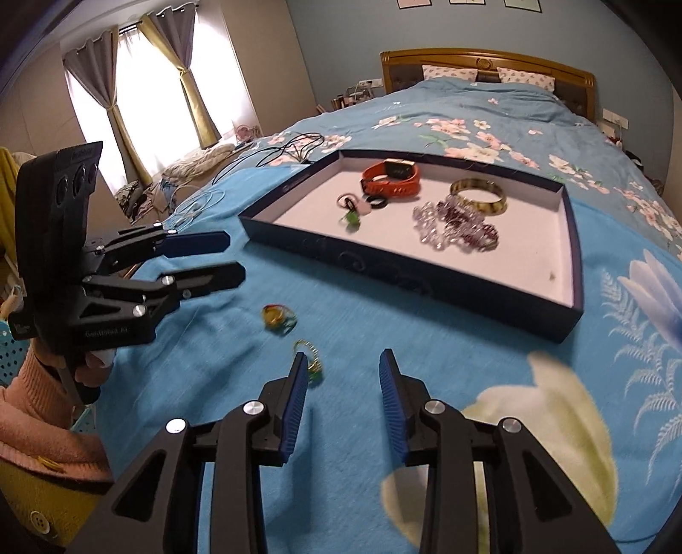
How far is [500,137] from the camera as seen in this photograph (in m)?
0.583

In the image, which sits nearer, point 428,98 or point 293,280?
point 293,280

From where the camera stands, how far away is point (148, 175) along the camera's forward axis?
1.615m

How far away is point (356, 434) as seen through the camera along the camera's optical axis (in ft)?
0.393

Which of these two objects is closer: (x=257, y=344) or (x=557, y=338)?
(x=557, y=338)

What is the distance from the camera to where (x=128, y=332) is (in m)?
0.095

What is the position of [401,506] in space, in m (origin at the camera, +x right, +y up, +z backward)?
(0.027, -0.097, -0.089)

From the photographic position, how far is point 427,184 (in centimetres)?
27.1

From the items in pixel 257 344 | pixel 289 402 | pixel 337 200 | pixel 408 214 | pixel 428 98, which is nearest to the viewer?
pixel 289 402

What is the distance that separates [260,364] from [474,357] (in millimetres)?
132

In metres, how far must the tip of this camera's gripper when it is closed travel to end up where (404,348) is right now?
0.040

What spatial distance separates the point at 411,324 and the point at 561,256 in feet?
0.489

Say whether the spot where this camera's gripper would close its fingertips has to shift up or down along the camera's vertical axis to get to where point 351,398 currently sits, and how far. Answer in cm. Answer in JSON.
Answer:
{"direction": "down", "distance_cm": 1.9}

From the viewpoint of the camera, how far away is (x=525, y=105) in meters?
0.932

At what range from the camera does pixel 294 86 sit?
207.6 cm

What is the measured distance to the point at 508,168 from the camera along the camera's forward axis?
0.714ft

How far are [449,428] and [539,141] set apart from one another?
39.75 inches

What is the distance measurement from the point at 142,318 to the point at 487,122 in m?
1.025

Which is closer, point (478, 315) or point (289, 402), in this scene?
point (289, 402)

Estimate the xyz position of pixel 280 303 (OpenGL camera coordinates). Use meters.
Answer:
(-0.046, -0.006, -0.194)

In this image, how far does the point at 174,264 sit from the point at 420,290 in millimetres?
289

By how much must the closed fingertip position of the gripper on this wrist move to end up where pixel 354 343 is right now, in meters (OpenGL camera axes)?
(0.007, 0.007, -0.028)

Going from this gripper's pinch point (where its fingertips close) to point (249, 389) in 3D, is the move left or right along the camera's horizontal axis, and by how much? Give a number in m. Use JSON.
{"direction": "left", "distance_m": 0.059}

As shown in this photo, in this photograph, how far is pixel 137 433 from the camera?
133 millimetres

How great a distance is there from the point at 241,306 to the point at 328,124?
1.153 metres

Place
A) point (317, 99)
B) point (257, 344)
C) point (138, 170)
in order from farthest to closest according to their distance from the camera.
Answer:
point (317, 99) > point (138, 170) > point (257, 344)

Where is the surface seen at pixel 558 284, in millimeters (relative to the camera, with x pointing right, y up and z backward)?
(160, 8, -145)
